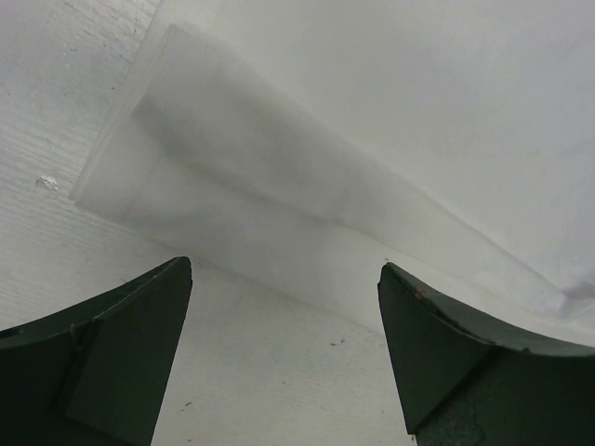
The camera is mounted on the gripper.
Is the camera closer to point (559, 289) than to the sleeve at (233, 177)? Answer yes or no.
no
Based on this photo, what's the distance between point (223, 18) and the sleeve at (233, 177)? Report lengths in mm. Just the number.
69
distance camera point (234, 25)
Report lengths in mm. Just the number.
156
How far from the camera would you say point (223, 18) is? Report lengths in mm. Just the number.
154
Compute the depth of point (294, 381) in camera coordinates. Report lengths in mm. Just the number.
239
